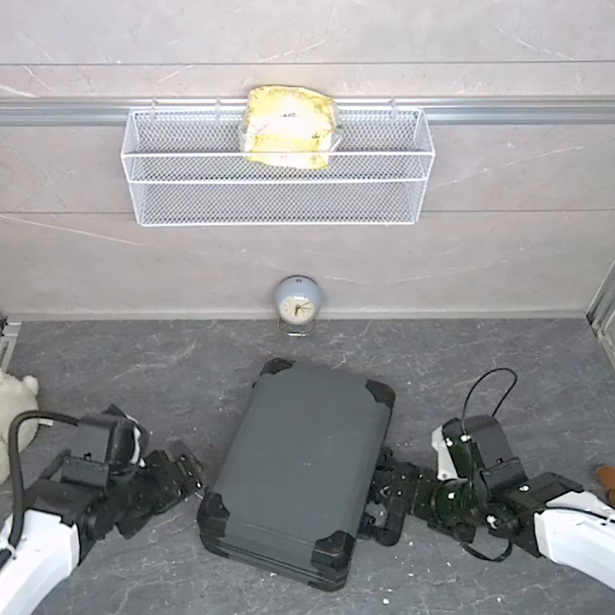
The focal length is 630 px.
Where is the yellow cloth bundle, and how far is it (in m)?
(287, 125), 0.871 m
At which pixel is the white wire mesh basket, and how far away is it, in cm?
(178, 165), 91.8 cm
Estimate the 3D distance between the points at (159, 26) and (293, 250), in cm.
43.0
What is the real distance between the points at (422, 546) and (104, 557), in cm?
46.7
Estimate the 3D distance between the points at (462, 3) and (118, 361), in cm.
78.0
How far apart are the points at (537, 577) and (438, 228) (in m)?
0.590
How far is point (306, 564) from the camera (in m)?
0.833
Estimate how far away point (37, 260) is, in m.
1.166
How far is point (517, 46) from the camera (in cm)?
88.0
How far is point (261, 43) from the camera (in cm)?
87.2
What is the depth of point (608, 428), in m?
1.074
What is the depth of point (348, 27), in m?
0.859
